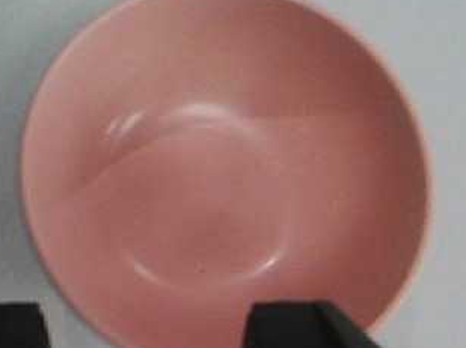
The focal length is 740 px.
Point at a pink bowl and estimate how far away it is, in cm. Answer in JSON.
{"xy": [222, 157], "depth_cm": 28.1}
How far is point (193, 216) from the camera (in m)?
0.281
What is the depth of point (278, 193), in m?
0.279
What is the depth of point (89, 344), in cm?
28.5
